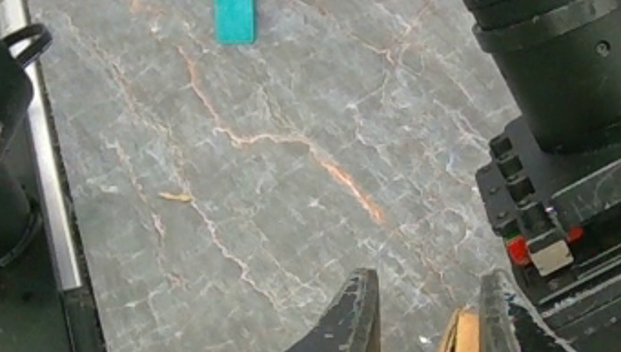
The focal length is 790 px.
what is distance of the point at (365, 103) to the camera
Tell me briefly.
527 millimetres.
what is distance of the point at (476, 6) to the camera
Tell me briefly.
199 millimetres.
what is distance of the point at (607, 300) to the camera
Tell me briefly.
177 millimetres.
